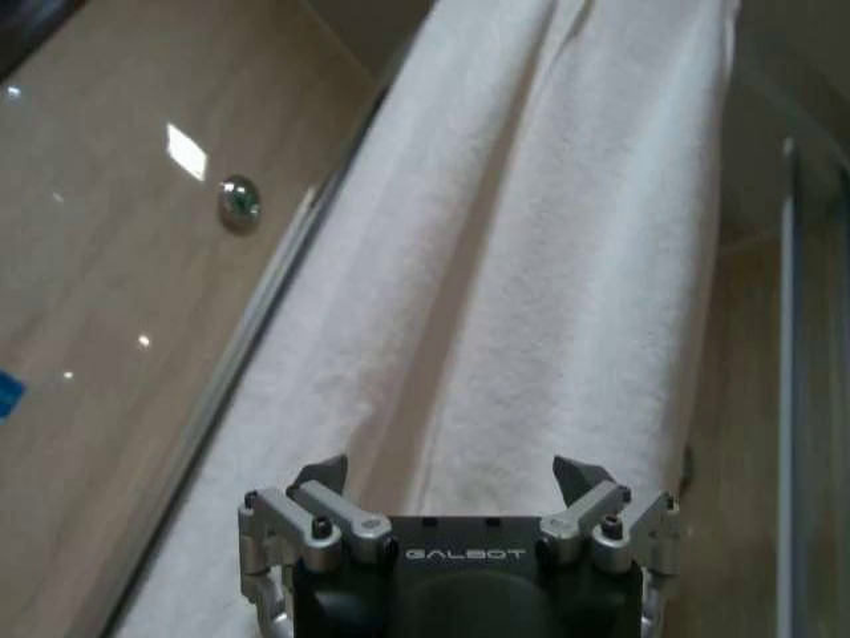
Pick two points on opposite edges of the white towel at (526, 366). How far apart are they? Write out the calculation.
Real size ≈ 32.4 cm
Opposite edges: (308, 258), (683, 444)
Apparent size = √((683 − 308)² + (444 − 258)²) = 419 px
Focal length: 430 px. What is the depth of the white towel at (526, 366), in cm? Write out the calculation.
Distance from the camera = focal length × real size / apparent size = 430 × 32.4 / 419 = 33.3 cm
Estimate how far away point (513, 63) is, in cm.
41.4
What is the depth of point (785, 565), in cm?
36.0
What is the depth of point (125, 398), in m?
0.803
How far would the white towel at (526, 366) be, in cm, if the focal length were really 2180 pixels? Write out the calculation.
Distance from the camera = focal length × real size / apparent size = 2180 × 32.4 / 419 = 168.6 cm
